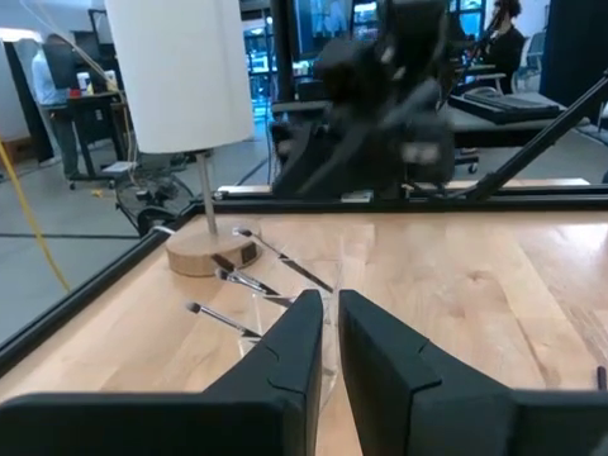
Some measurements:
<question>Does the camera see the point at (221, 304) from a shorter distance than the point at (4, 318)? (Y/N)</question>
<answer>Y</answer>
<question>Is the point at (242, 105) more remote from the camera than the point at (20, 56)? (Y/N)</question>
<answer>N</answer>
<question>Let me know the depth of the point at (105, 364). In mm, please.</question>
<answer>Roughly 390 millimeters</answer>
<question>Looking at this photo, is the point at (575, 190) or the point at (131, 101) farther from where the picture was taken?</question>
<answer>The point at (575, 190)</answer>
